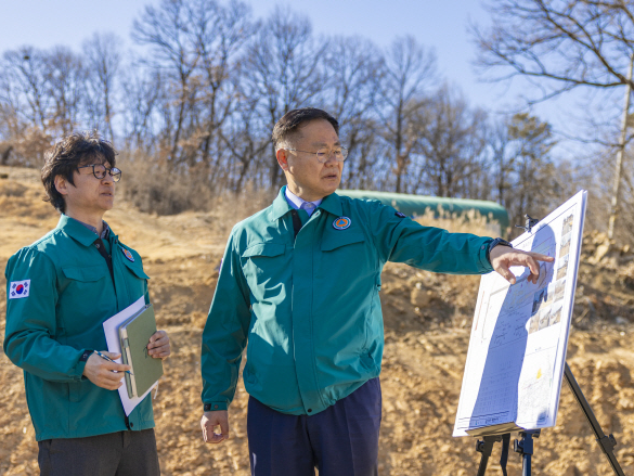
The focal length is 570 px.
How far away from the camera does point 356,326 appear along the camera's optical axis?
237 cm

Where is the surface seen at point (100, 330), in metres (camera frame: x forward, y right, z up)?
(2.33, -0.89, -0.38)

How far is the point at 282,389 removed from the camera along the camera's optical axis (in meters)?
2.30

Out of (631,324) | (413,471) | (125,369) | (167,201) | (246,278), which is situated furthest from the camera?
(167,201)

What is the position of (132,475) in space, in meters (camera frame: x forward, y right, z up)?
(2.39, -0.78, -1.00)

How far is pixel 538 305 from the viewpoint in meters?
2.18

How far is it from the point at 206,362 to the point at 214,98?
27834 mm

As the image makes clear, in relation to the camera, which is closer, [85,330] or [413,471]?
[85,330]

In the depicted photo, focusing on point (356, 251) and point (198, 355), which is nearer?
point (356, 251)

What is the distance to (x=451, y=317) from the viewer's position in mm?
7429

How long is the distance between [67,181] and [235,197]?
1484cm

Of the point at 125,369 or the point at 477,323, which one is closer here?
the point at 125,369

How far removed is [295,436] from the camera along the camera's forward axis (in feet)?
7.68

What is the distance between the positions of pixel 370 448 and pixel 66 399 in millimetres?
1234

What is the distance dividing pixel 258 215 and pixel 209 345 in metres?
0.65

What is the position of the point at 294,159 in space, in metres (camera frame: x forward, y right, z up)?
(2.57, -0.10, 0.35)

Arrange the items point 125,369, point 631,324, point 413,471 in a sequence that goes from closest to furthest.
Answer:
point 125,369, point 413,471, point 631,324

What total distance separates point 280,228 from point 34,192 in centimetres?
1725

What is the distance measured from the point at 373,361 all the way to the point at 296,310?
409mm

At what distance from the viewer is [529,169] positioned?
37.3 m

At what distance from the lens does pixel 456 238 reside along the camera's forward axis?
2324 mm

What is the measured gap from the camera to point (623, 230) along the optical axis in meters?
13.6

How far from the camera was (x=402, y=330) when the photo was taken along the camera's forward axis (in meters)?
6.94
